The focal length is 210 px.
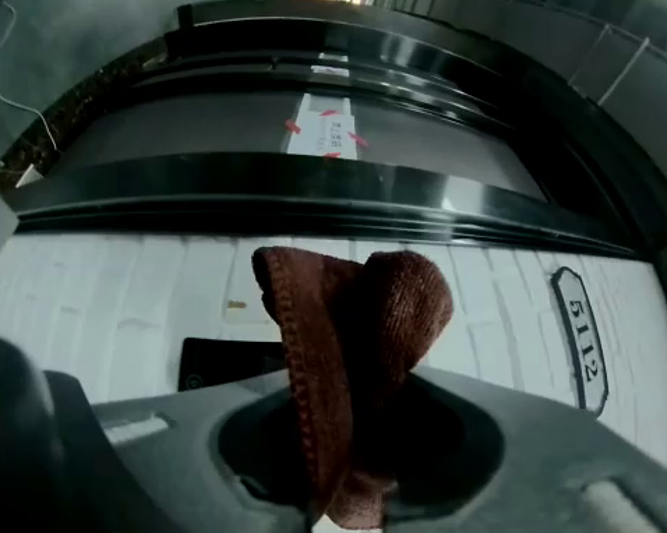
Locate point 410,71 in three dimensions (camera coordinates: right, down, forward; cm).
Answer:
(61.7, -168.3, 131.4)

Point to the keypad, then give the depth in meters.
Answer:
(225, 360), 0.155 meters

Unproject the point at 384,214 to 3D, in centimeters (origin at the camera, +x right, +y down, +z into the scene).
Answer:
(5.6, -5.8, 22.4)

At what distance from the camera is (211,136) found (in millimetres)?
630

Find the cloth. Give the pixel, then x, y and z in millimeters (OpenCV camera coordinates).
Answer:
(353, 342), at (8, 31, 84)

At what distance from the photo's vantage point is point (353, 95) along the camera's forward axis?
0.833 m

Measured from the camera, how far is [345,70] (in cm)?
84.4

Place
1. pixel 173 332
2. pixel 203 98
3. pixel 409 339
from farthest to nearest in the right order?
1. pixel 203 98
2. pixel 173 332
3. pixel 409 339

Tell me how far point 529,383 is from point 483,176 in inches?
31.30

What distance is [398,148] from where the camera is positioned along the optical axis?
671mm

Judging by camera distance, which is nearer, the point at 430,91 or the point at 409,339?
the point at 409,339

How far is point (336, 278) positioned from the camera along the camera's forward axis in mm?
98

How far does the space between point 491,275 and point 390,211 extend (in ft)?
0.561

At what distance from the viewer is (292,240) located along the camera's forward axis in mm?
236

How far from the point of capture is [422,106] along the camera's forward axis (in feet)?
2.764

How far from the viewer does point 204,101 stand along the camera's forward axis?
0.747m

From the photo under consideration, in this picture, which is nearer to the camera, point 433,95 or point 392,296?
point 392,296

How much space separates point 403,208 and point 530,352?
10.07 inches

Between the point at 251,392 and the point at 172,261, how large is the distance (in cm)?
21.2

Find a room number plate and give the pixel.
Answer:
[576,331]
